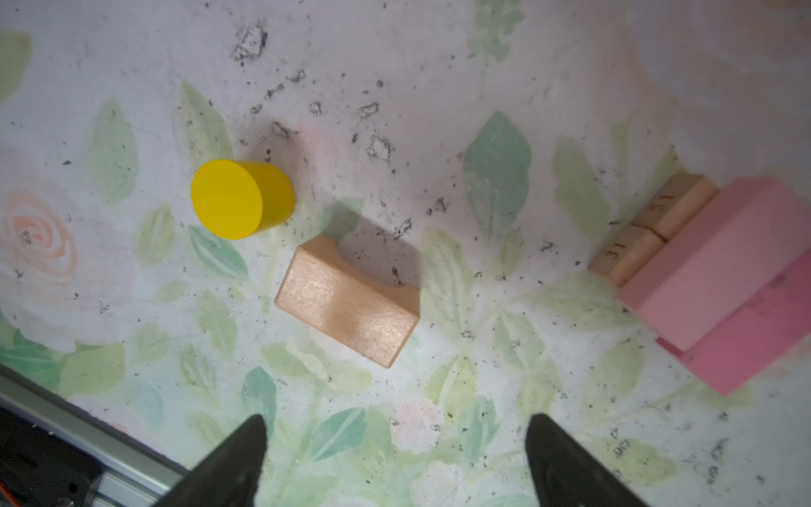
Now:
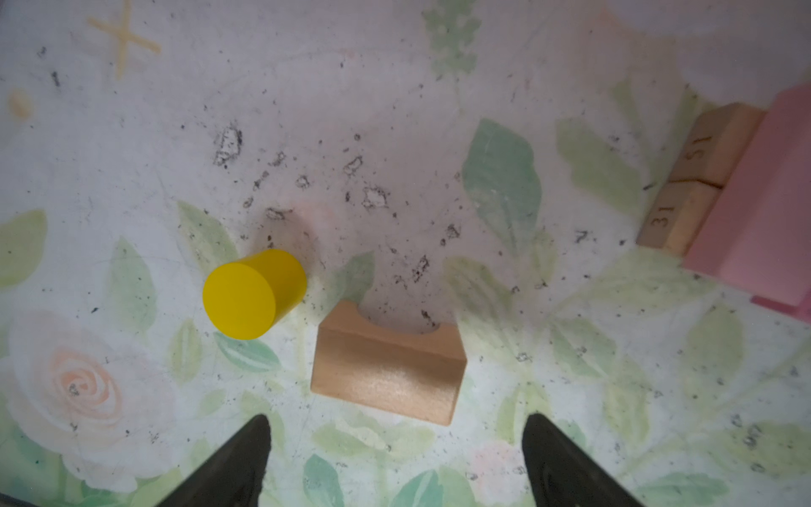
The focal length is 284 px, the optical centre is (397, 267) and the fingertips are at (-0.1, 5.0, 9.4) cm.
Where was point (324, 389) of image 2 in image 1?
[288, 305]
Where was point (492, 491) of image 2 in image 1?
[408, 438]
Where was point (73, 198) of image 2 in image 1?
[67, 36]
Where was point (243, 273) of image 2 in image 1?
[240, 175]
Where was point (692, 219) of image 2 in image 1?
[635, 260]
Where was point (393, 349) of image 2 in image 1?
[359, 288]
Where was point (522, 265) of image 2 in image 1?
[491, 255]
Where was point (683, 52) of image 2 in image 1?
[680, 115]
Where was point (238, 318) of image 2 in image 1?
[222, 217]
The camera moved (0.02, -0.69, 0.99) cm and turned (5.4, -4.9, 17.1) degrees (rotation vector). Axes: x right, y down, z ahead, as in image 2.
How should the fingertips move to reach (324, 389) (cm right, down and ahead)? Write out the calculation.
In image 1: (288, 305)
Lens distortion: small, but non-square pixels can throw off triangulation
Estimated depth ≈ 11.6 cm
Right of the camera ≈ -3.0 cm
Down from the camera ≈ 4.6 cm
Offset = (right, down, depth) - fingertips = (-3.0, 4.6, 11.6) - (-0.1, 5.0, 9.4) = (-2.9, -0.4, 2.2) cm
Between the fingers? no
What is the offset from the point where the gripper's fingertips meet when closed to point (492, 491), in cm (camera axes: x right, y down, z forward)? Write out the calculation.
In image 1: (408, 438)
Lens distortion: small
Without the rotation = (408, 438) rotated by (-5.4, 4.9, -17.1) degrees = (492, 464)
Shift in y = 464 - 491 = -27 px
Pixels from centre = 464 - 267 = 197 px
Depth = (focal length · move down - pixels from centre · move ahead) / shift = (284 · (-0.69) - 197 · 0.99) / (-27) = (-195.96 - 195.03) / (-27) = -390.99 / (-27) = 14.5 cm
Right of the camera ≈ 4.9 cm
Down from the camera ≈ 10.6 cm
Offset = (right, down, depth) - fingertips = (4.9, 10.6, 14.5) - (-0.1, 5.0, 9.4) = (5.0, 5.6, 5.1) cm
Between the fingers? no
